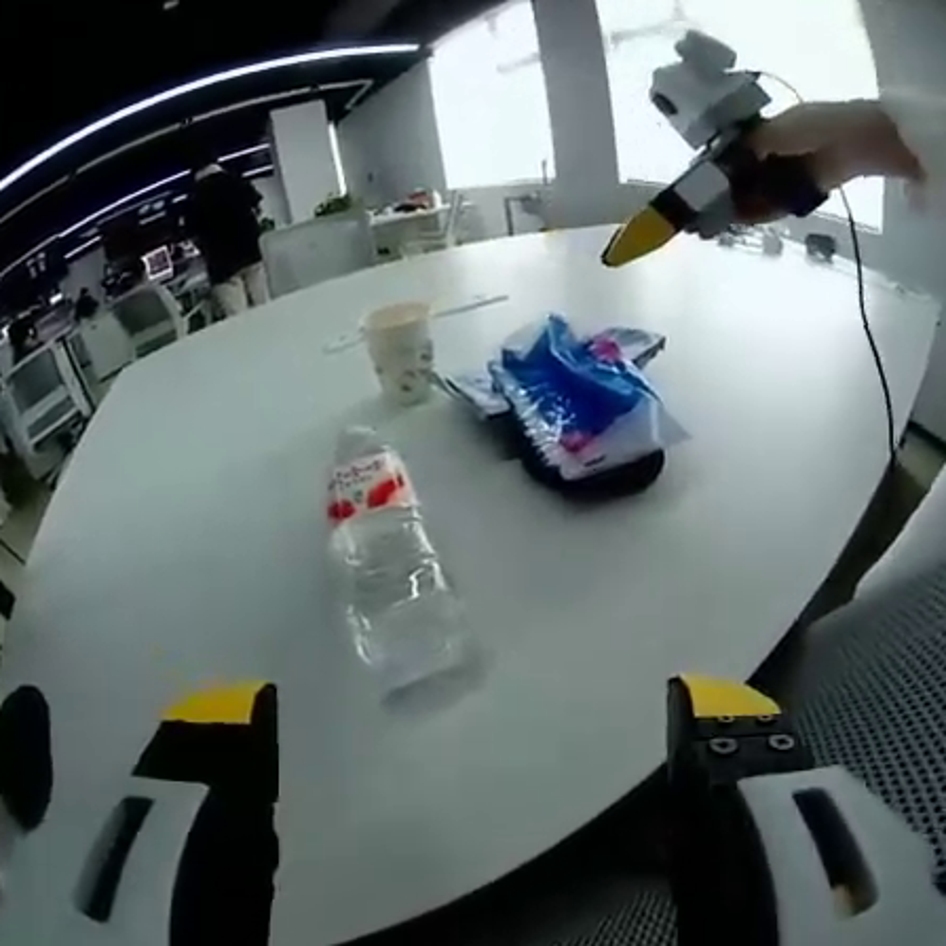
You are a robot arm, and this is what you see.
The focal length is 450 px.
the on-screen vertical direction for getting the red-and-white label near x=366, y=484 to the white paper cup near x=400, y=341 is up
toward the white paper cup near x=400, y=341, the camera-relative depth direction for the red-and-white label near x=366, y=484: farther
